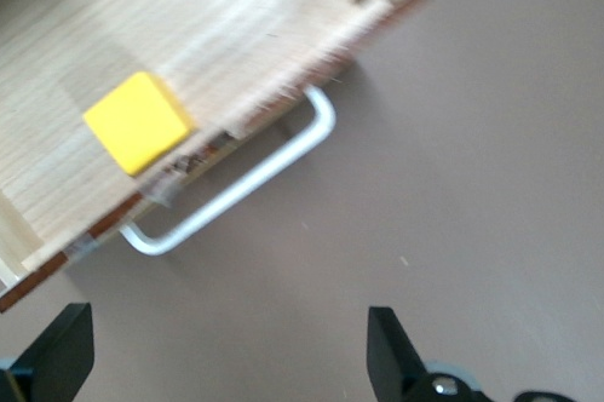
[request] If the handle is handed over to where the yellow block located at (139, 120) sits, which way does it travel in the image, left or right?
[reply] left
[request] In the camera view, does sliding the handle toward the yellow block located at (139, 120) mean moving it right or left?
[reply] left
